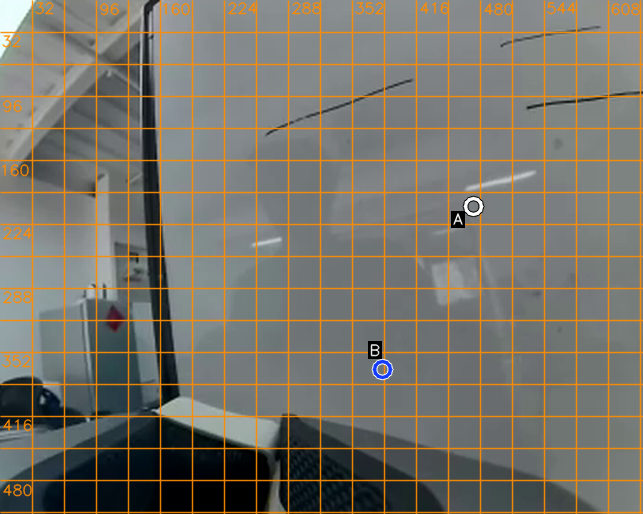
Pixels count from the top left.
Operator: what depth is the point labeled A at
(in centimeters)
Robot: 20.4
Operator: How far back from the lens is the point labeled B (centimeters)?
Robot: 20.0
